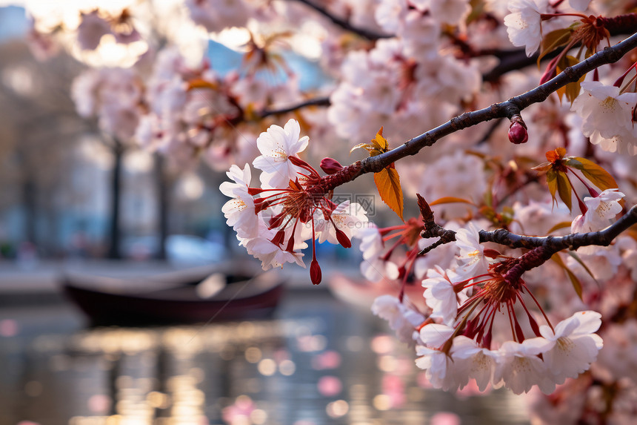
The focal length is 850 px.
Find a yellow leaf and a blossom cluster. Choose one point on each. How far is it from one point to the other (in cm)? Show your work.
Yellow leaf: at (390, 189), depth ≈ 51.8 cm
Blossom cluster: at (287, 204), depth ≈ 51.0 cm
Offset across the image ≈ 6.3 cm
Depth offset = 51.8 - 51.0 = 0.8 cm
Total distance = sqrt(offset across the image^2 + depth offset^2) = sqrt(6.3^2 + 0.8^2) = 6.4 cm
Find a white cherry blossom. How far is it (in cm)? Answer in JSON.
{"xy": [569, 345], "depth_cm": 52.1}
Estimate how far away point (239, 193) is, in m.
0.494
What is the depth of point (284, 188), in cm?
51.0
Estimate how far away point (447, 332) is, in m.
0.530
